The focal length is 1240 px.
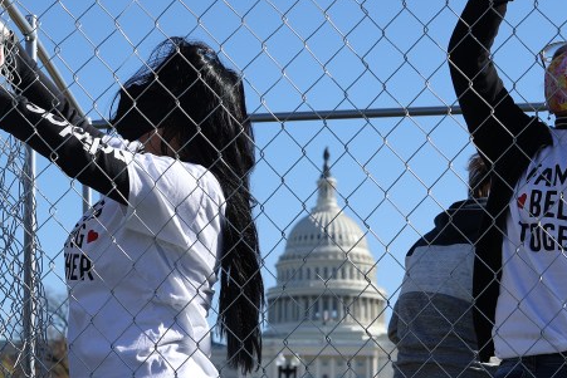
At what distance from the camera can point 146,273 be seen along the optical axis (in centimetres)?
296

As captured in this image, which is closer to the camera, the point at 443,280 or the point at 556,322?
the point at 556,322

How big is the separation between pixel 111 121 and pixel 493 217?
3.52 feet

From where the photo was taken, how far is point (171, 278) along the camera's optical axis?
2.97 meters

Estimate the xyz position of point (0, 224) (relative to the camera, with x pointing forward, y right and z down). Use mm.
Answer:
(3707, -844, 105)

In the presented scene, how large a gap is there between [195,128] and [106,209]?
30cm

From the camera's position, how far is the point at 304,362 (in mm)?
3712

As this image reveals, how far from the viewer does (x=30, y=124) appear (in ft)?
9.39

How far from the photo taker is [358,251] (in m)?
63.0

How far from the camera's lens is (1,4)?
13.0 ft

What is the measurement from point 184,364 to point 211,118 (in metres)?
0.65

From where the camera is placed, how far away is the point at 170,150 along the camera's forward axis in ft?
10.3

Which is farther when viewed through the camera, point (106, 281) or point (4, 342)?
point (4, 342)

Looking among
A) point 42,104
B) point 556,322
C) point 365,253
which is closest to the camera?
point 556,322

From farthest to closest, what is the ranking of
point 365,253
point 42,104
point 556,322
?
point 365,253 > point 42,104 > point 556,322

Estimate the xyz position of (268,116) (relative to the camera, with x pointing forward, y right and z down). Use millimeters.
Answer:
(5631, -69, -332)

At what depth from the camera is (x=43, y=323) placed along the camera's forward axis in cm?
371

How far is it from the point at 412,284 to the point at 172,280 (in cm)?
115

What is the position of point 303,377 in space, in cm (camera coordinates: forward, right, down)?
(424, 7, 64)

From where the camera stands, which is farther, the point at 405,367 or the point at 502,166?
the point at 405,367

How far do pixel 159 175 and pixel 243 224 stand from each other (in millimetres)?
343

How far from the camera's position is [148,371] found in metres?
2.88

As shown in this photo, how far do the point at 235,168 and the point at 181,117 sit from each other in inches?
7.6
